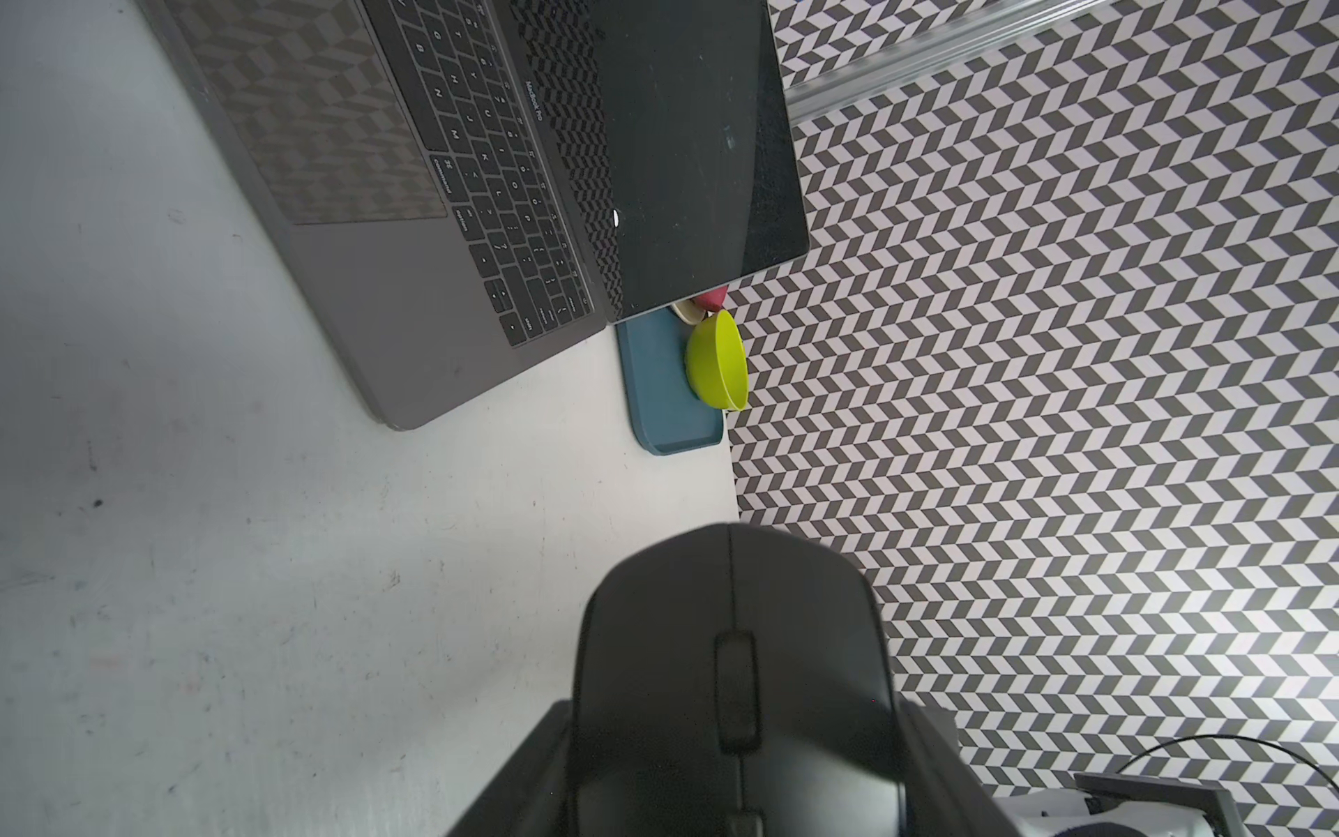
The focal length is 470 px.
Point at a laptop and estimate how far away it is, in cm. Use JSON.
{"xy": [457, 204], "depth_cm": 26.8}
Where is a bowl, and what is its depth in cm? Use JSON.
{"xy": [713, 358], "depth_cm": 55.1}
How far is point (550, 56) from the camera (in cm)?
33.5
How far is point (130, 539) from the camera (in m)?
0.146
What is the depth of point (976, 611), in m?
0.672
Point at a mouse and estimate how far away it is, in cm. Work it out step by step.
Pixel: (769, 597)
Edges: (575, 680), (890, 680)
Span in the image = 890 - 575 = 315 px
Actual span: about 5.5 cm
Depth = focal length * actual span / span in the image = 470 * 5.5 / 315 = 8.2 cm
